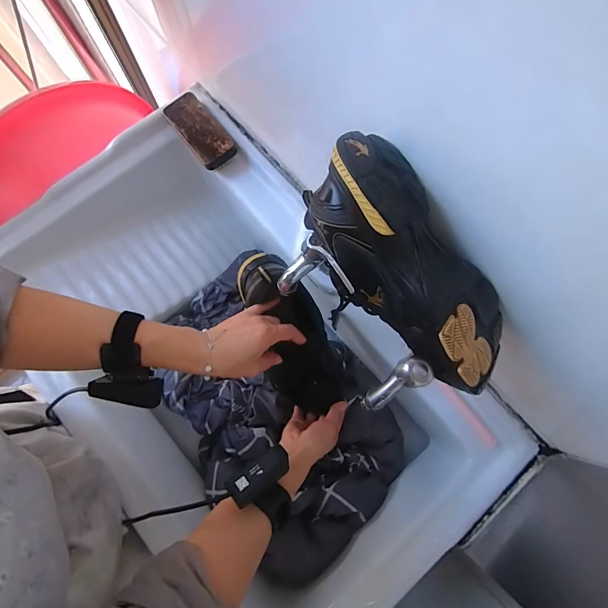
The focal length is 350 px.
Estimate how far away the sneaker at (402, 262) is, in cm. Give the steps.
Edge pixels: (329, 160), (484, 388)
Real span across the line of sight ≈ 26.5 cm
Apparent span = sqrt((484 - 329)^2 + (388 - 160)^2) = 276 px
Distance from the camera = focal length * real span / apparent span = 350 * 26.5 / 276 = 33.6 cm
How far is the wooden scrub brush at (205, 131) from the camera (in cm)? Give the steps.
Edge pixels: (176, 99), (226, 162)
Real span across the line of sight ≈ 13.7 cm
Apparent span = sqrt((226 - 176)^2 + (162 - 99)^2) = 80 px
Distance from the camera = focal length * real span / apparent span = 350 * 13.7 / 80 = 59.9 cm
